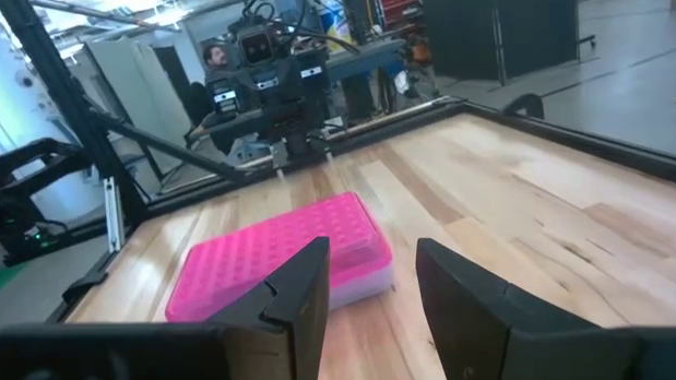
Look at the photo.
Camera distance of point 201,14? I need it in millimetres. Leave out the unit.
=> 4594
How far off is point 305,73 from point 560,345? I need it in millimetres. Leave out the unit.
=> 558
I'd like the distance from the camera to point 560,345. I need it in millimetres. Leave out the unit.
=> 47
